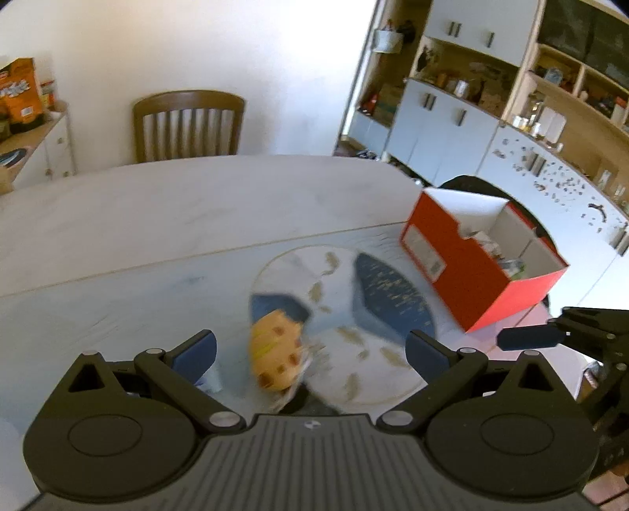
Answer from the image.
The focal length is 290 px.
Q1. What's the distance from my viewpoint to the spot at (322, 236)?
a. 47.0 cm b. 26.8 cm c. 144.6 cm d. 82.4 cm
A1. a. 47.0 cm

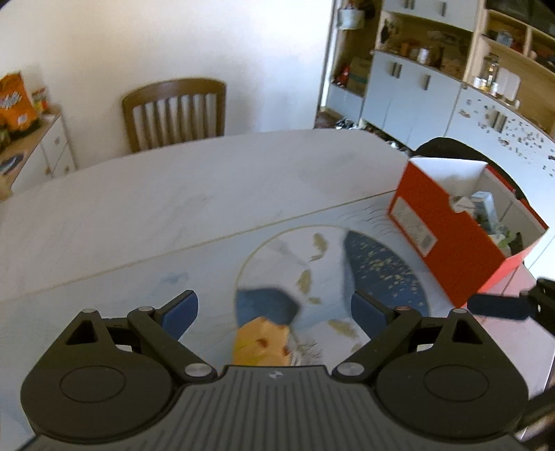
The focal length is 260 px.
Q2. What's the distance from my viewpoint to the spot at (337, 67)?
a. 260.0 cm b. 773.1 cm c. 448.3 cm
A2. a. 260.0 cm

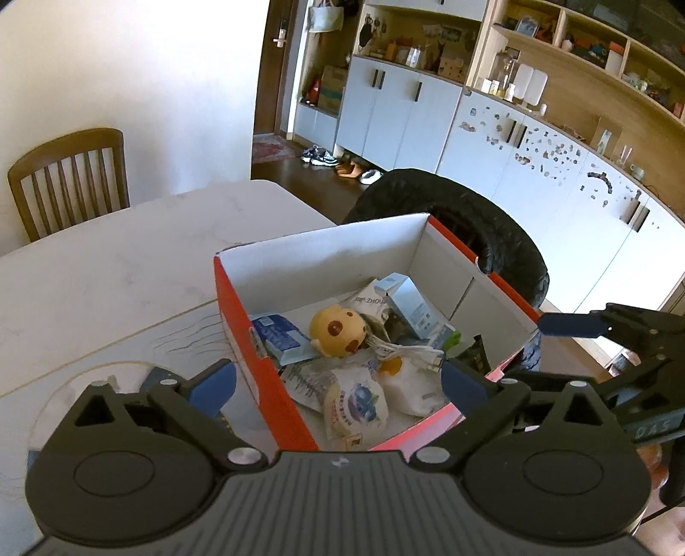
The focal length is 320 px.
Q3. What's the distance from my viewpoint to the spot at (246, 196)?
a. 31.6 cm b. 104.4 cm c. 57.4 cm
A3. c. 57.4 cm

